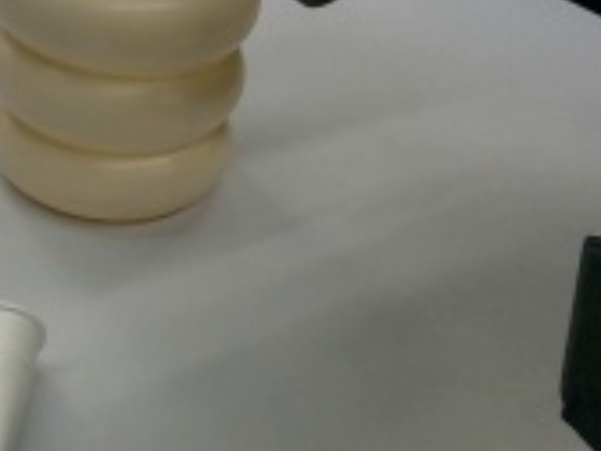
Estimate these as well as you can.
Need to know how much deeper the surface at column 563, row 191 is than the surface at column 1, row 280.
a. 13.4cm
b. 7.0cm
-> a. 13.4cm
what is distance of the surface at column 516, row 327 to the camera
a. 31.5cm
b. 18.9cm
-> a. 31.5cm
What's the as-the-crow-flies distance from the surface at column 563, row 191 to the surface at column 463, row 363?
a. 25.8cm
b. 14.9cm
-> b. 14.9cm
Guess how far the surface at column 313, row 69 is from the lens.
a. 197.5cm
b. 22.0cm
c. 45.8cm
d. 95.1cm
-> c. 45.8cm
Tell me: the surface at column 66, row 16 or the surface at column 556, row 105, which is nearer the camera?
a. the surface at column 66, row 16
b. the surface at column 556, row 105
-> a. the surface at column 66, row 16
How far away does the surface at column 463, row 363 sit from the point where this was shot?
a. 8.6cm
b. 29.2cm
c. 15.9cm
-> b. 29.2cm
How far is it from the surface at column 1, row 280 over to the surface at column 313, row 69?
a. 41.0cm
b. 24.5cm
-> b. 24.5cm
